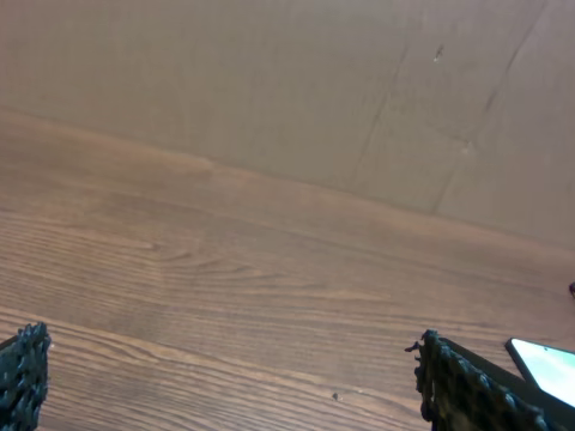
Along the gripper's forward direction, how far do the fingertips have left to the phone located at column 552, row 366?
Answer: ~18.9cm
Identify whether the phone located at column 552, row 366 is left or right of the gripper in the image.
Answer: right
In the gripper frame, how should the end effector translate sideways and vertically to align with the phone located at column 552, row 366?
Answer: 29.2cm to the right; 21.0cm down
